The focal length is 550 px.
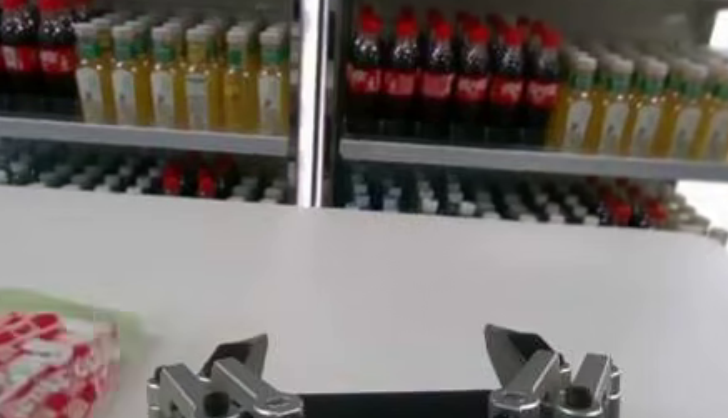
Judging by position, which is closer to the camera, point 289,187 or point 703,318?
point 703,318

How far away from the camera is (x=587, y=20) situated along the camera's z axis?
137.1 centimetres

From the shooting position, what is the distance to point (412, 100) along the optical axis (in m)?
1.120

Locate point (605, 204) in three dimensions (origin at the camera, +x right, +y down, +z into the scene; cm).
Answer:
(54.7, -1.1, 124.6)

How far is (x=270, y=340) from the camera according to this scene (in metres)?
0.397

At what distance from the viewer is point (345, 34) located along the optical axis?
1055 mm

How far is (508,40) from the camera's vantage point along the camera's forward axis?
108.5 cm

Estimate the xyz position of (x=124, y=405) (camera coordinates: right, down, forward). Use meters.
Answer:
(-0.145, 0.118, 0.328)

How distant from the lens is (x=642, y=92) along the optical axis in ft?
3.616

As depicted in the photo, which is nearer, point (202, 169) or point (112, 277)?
point (112, 277)

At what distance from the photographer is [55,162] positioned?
51.97 inches

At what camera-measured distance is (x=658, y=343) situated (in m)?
0.426

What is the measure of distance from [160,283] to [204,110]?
729 mm

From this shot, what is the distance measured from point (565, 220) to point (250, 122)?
0.695 meters

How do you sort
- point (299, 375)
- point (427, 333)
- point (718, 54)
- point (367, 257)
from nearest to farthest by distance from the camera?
point (299, 375) < point (427, 333) < point (367, 257) < point (718, 54)

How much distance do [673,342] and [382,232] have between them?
0.918 feet

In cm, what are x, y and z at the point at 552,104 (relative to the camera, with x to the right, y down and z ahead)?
(38.1, -21.2, 112.1)

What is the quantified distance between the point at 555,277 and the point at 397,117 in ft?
2.226

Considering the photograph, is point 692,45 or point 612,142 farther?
point 692,45

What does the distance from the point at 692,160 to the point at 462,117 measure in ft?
1.602

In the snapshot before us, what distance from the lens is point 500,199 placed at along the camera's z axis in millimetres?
1317

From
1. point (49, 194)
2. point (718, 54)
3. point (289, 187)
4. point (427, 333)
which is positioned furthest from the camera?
point (718, 54)

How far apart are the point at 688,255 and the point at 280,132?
0.777 metres
